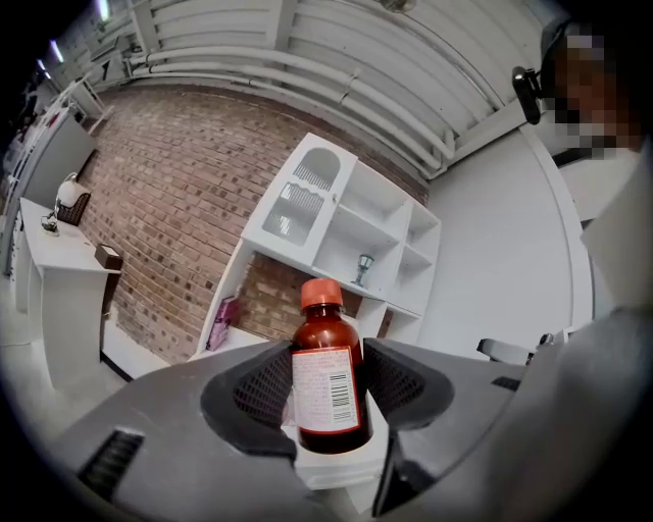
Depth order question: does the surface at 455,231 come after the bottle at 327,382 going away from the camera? Yep
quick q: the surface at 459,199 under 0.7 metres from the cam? Nope
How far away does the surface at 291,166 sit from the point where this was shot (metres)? 0.626 metres
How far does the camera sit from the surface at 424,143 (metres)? 1.129 metres
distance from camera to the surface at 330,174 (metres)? 0.692 metres
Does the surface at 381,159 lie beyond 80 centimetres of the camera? Yep
